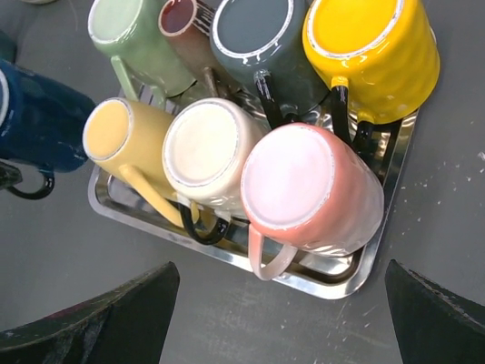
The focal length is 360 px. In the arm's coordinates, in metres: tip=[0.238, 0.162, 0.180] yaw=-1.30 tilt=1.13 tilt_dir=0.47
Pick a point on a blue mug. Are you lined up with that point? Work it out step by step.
Blue mug: pixel (36, 109)
Going straight down, the gripper lands at: (357, 286)
Offset right in the image: about -0.247 m
Offset up in the image: about 0.146 m
Image right, in the arm's axes = (cos(yaw), sin(yaw)) = (cos(-1.30), sin(-1.30)) = (0.267, -0.964)
Image up, in the arm's axes = (-sin(yaw), cos(yaw)) = (0.964, 0.267)
Move = offset right * image right + offset up * image up = -0.247 * (0.267, -0.964) + 0.146 * (0.964, 0.267) = (0.075, 0.277) m
Goal = tip + move = (0.238, 0.162) + (0.075, 0.277) = (0.313, 0.439) m
Length of the move = sqrt(0.075^2 + 0.277^2) = 0.287 m
Lined up (within 0.02 m)? 0.287 >= 0.02, so no
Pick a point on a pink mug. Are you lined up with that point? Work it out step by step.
Pink mug: pixel (309, 192)
Going straight down, the gripper lands at: (357, 286)
Offset right in the image: about -0.011 m
Offset up in the image: about 0.055 m
Image right, in the arm's axes = (cos(yaw), sin(yaw)) = (cos(-1.30), sin(-1.30)) = (0.267, -0.964)
Image up, in the arm's axes = (-sin(yaw), cos(yaw)) = (0.964, 0.267)
Move = offset right * image right + offset up * image up = -0.011 * (0.267, -0.964) + 0.055 * (0.964, 0.267) = (0.050, 0.025) m
Goal = tip + move = (0.238, 0.162) + (0.050, 0.025) = (0.288, 0.187) m
Length of the move = sqrt(0.050^2 + 0.025^2) = 0.056 m
Lined up (within 0.02 m)? 0.056 >= 0.02, so no
